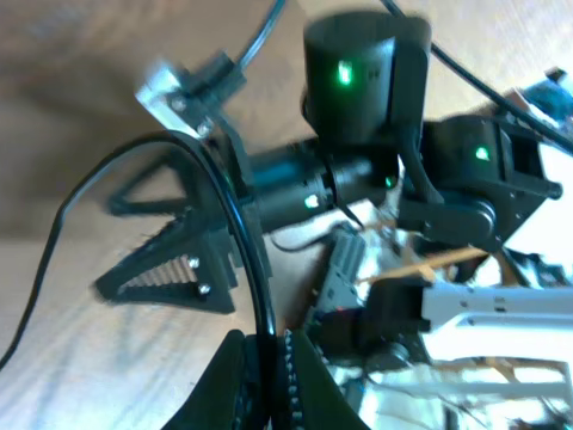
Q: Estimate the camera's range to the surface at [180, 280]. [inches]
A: 8.8
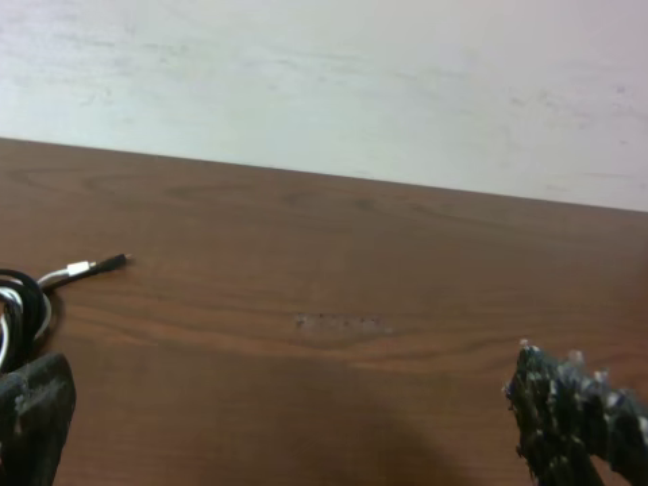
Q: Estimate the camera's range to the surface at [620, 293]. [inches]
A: 18.6
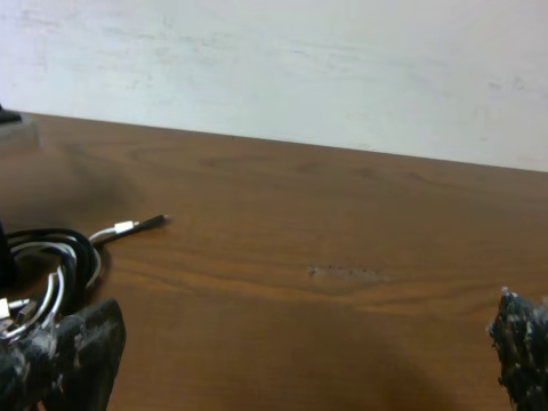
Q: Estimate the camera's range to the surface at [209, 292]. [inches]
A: 12.9
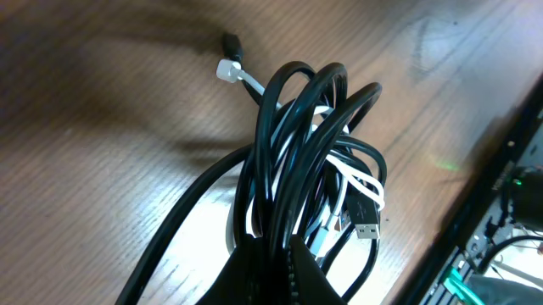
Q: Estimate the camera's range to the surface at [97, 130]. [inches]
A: 6.0
